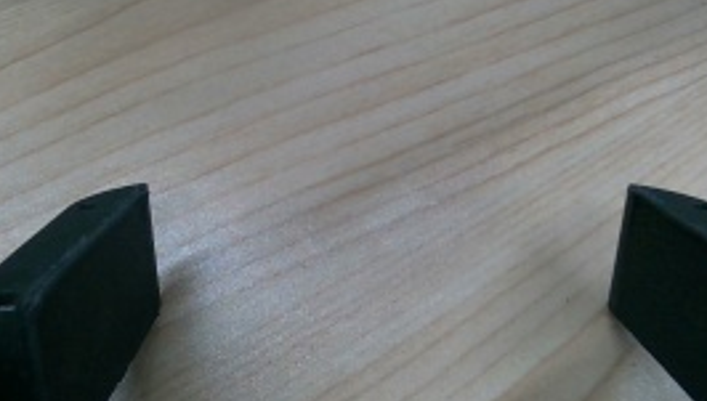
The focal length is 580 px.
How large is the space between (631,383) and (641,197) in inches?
2.09

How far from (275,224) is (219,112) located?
0.040 metres

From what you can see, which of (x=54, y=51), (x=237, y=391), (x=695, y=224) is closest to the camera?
(x=695, y=224)

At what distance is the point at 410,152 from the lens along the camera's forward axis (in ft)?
0.522

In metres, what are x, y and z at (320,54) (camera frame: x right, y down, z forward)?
(-0.010, -0.045, 0.176)

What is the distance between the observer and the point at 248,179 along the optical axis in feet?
0.498

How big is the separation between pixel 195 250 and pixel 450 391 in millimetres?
67

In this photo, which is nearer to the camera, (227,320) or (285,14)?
(227,320)

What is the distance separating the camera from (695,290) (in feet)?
0.286

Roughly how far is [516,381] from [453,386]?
14 millimetres

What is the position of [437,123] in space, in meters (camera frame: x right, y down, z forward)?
(0.024, -0.022, 0.165)

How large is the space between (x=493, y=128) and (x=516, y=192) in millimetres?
22

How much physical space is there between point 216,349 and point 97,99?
0.275 ft

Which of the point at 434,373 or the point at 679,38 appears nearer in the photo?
the point at 434,373

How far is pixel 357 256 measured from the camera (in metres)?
0.142

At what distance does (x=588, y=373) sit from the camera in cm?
13.1

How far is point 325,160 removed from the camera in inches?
6.15

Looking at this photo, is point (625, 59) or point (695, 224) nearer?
point (695, 224)

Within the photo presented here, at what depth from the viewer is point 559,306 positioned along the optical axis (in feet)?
0.454

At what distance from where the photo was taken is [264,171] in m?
0.153

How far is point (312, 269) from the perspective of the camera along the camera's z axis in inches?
5.48

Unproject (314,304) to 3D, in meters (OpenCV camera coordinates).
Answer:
(-0.009, 0.024, 0.135)

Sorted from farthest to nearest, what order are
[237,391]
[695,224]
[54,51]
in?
[54,51] → [237,391] → [695,224]
